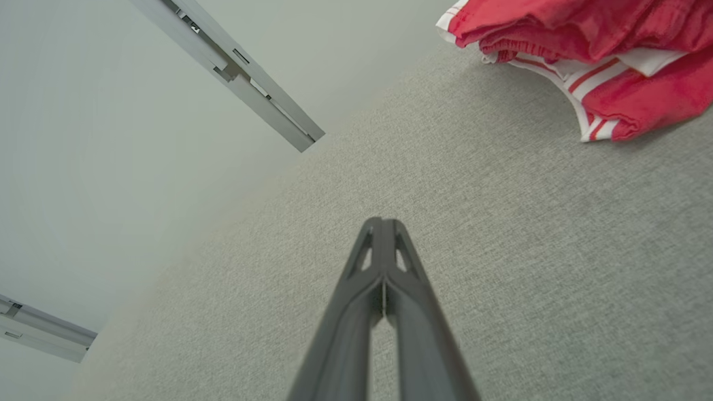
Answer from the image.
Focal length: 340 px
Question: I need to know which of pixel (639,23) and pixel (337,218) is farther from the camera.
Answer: pixel (337,218)

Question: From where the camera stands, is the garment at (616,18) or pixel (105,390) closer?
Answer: the garment at (616,18)

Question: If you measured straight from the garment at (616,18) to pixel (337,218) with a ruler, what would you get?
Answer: 8.4 in

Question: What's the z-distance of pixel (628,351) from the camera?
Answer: 4.6 in

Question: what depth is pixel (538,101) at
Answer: 8.3 in

